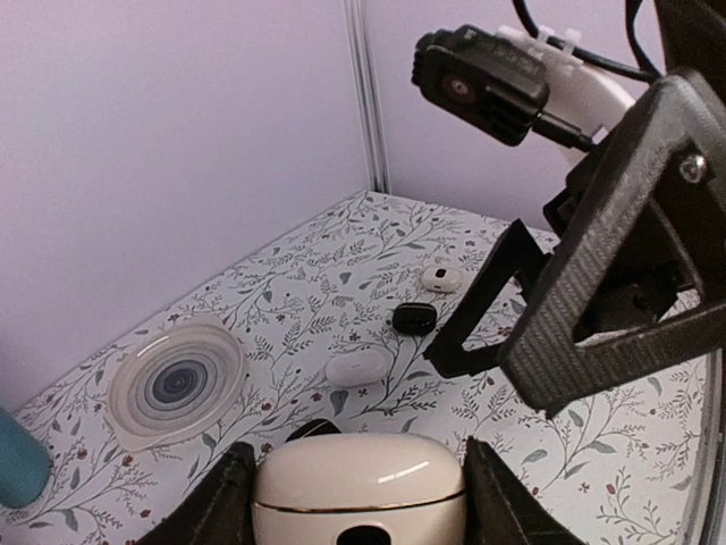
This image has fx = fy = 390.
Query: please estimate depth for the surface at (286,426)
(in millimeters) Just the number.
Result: 366
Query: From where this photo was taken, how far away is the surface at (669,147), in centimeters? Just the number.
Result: 6.2
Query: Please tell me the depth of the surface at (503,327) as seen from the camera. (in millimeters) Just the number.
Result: 439
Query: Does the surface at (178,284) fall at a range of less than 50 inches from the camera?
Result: yes
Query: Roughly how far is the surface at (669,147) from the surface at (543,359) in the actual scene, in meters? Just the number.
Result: 0.054
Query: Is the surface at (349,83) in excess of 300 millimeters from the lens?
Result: yes
